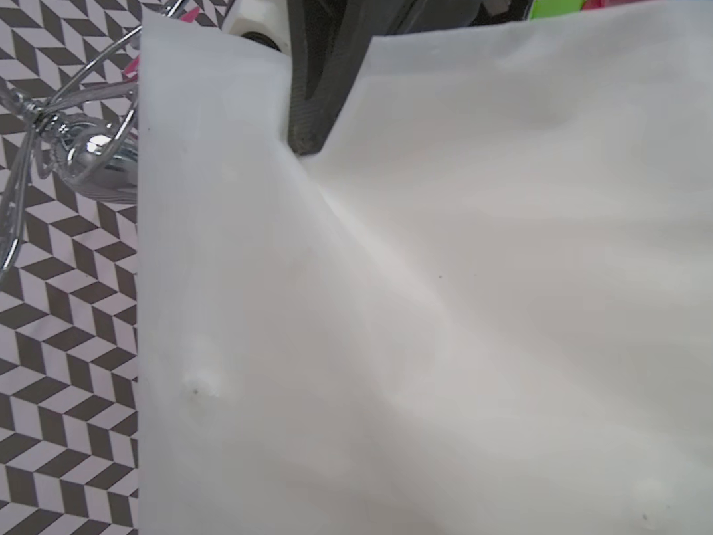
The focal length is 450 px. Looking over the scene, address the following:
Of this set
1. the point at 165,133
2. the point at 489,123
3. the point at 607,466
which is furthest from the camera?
the point at 165,133

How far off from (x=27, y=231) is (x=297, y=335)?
397 mm

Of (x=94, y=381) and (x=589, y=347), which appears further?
(x=94, y=381)

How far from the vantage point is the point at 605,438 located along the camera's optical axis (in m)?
0.107

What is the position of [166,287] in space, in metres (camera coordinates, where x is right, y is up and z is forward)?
(-0.063, -0.007, 0.155)

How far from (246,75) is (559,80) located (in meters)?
0.096

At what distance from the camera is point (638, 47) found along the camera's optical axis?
0.343 feet

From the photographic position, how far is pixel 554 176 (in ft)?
0.386

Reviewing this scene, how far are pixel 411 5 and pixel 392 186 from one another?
0.061 metres

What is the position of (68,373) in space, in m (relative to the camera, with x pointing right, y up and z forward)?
(-0.254, -0.091, 0.410)

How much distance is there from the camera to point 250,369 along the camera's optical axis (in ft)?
0.466

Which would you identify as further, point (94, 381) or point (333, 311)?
point (94, 381)

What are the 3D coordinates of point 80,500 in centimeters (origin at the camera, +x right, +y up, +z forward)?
(-23.8, -19.0, 38.8)

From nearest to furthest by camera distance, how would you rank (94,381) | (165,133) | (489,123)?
(489,123)
(165,133)
(94,381)

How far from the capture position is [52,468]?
0.381 metres

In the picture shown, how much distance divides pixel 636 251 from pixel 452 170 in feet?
0.174

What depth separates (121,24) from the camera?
0.561 metres

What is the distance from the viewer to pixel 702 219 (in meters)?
0.101

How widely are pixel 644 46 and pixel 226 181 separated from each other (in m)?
0.118

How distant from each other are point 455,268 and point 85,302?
0.417m

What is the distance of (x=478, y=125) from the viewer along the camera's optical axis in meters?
0.127

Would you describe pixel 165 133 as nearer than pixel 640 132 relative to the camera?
No

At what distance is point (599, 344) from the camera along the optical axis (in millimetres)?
111
